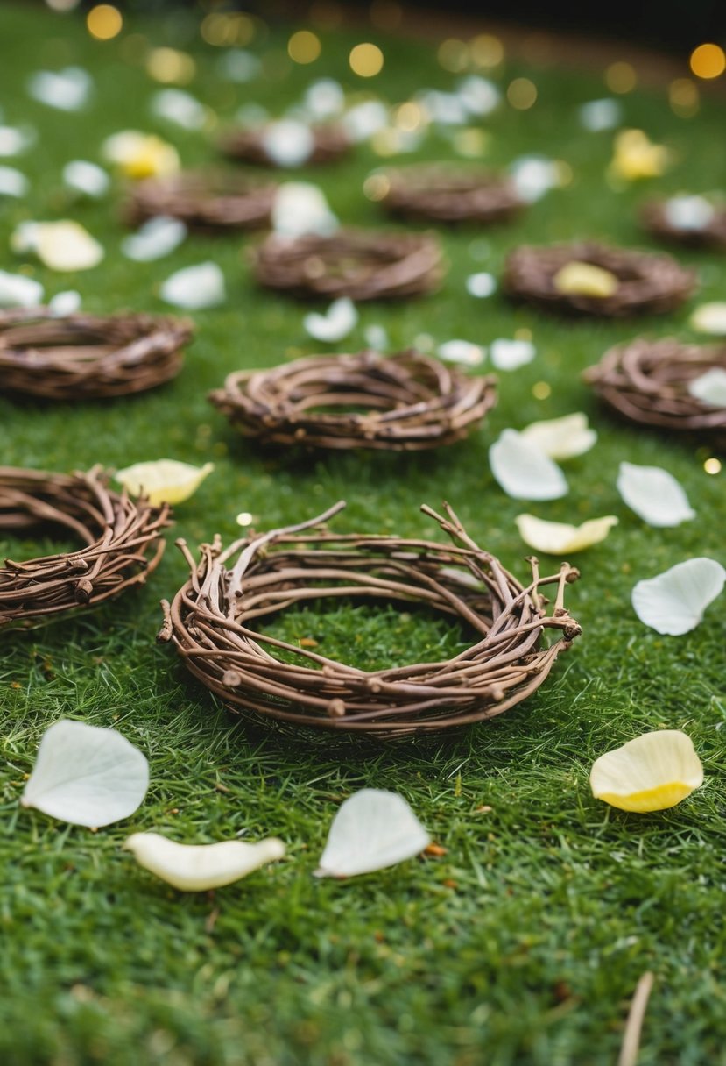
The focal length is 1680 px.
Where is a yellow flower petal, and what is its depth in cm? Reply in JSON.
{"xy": [648, 771], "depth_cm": 58.0}
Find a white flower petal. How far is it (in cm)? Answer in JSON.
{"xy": [200, 860], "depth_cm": 53.8}
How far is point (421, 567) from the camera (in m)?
0.704
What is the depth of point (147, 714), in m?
0.630
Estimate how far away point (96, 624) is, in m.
0.686
